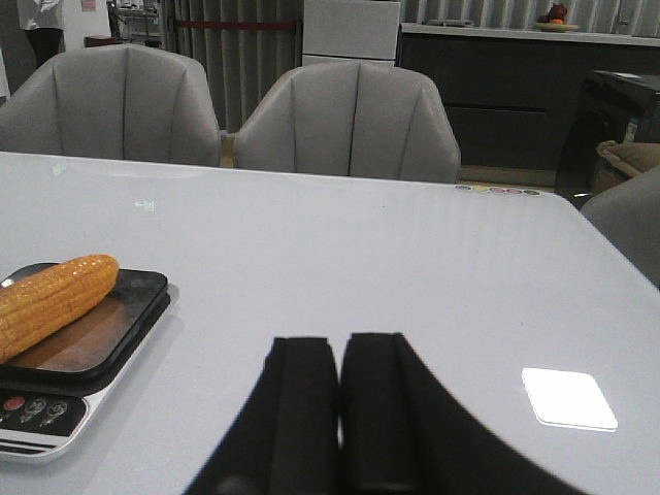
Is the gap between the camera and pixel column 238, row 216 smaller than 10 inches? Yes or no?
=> No.
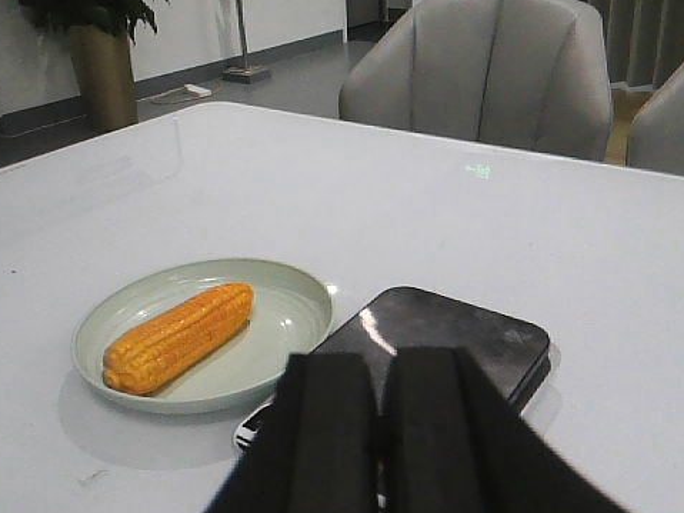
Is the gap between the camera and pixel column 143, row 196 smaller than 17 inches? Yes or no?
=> No.
